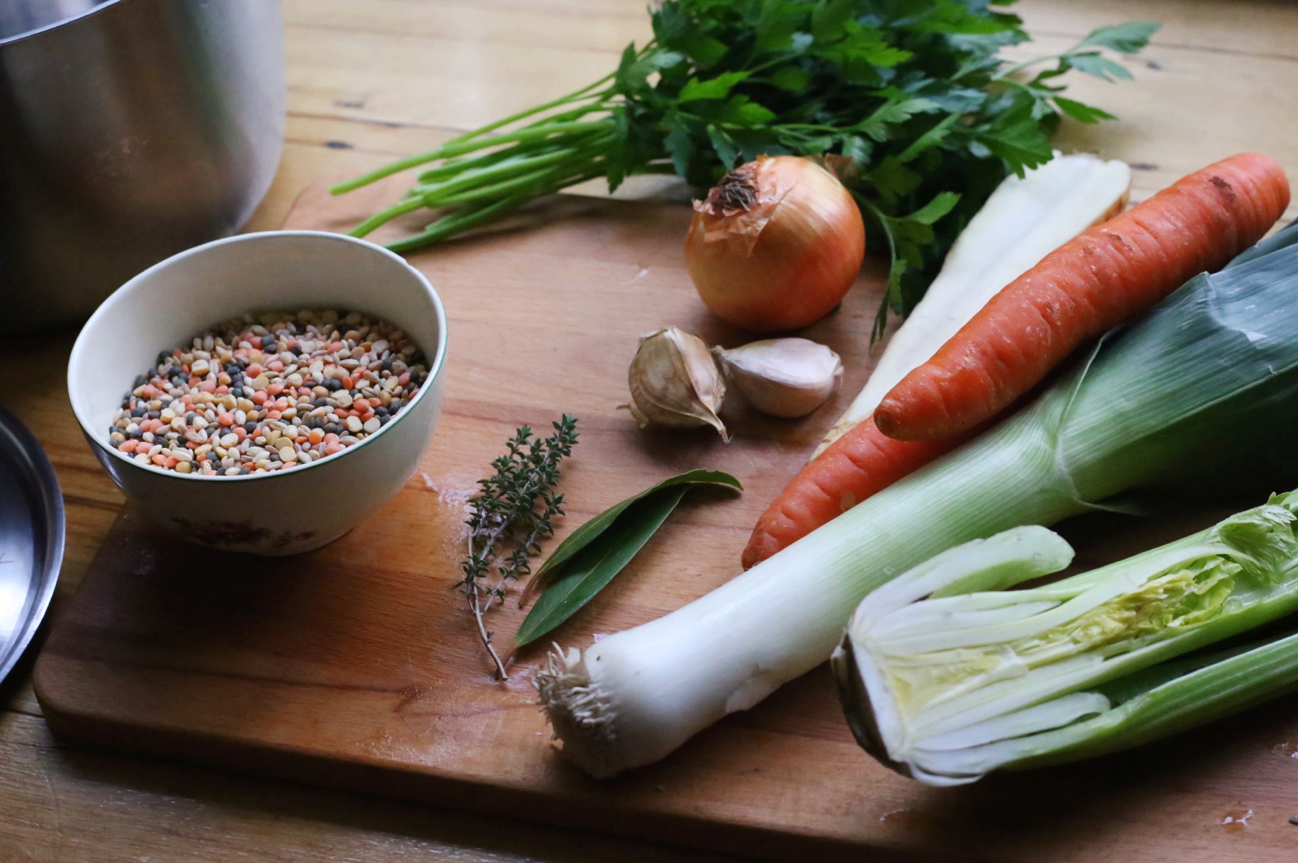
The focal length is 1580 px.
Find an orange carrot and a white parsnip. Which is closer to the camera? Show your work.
Orange carrot: at (1085, 293), depth: about 54.3 cm
White parsnip: at (993, 262), depth: about 60.7 cm
Compare the depths: 54.3 < 60.7
Answer: orange carrot
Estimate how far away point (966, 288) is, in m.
0.599
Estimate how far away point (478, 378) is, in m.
0.596
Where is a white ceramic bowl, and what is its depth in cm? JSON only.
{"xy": [232, 296], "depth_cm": 57.0}
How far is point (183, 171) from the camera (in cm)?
60.5
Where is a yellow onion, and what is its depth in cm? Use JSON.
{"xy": [775, 244], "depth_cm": 58.2}
